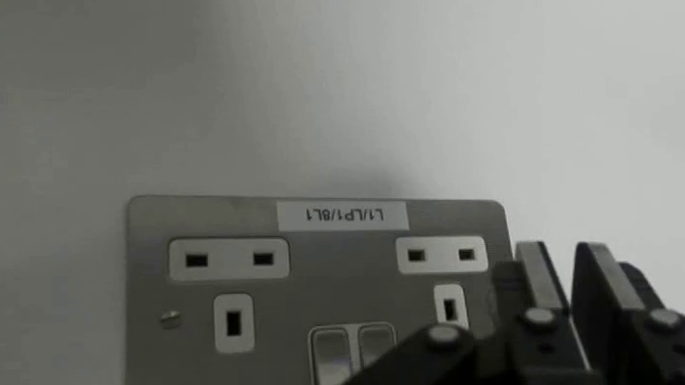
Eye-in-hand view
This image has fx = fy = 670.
estimated depth of the grey double socket plate @ 343,284 = 24.3 centimetres
closer to viewer point 146,205 vs point 538,363 = point 538,363
point 117,134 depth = 24.1 centimetres
